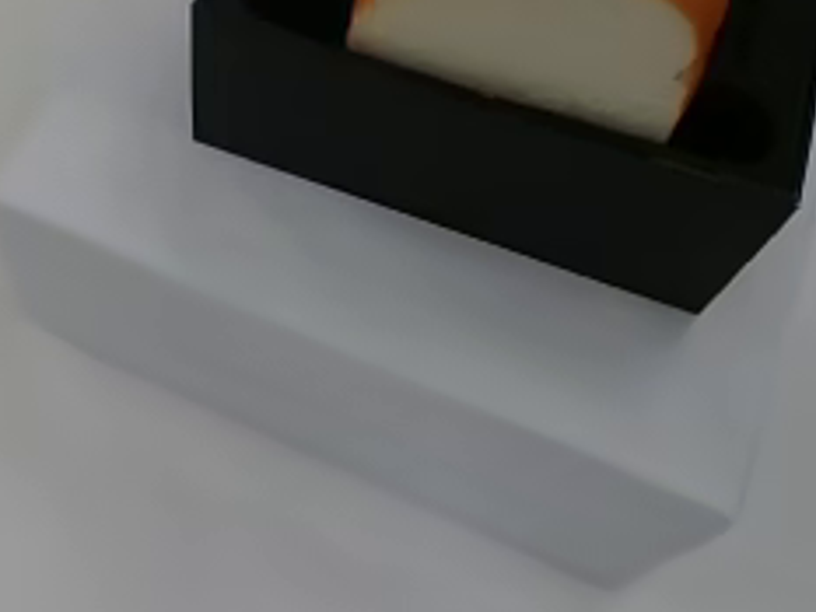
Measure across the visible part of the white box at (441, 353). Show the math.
Physical size ~ 28.8 cm
Endpoints: (19, 285), (769, 407)
Size in the image = sqrt((769 - 19)**2 + (407 - 285)**2) = 760 px
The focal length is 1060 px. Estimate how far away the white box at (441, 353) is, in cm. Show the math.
Distance from the camera = focal length * physical size / size in the image = 1060 * 28.8 / 760 = 40.2 cm
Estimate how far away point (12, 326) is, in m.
0.478
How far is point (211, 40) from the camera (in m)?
0.347
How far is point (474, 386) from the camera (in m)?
0.367
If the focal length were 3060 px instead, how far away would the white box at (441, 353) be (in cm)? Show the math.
Distance from the camera = focal length * physical size / size in the image = 3060 * 28.8 / 760 = 116.0 cm
